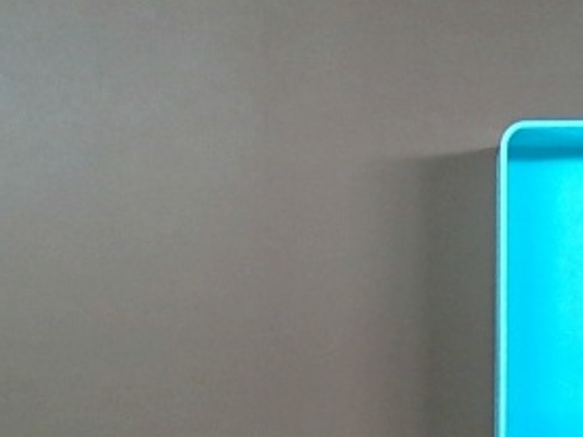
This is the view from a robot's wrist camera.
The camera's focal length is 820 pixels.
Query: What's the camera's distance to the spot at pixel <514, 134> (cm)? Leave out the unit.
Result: 48.5
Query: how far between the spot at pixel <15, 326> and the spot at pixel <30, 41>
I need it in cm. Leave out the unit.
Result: 20.4
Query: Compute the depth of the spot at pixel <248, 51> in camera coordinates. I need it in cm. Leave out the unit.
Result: 59.1
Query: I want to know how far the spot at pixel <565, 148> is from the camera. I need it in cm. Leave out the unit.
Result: 55.9
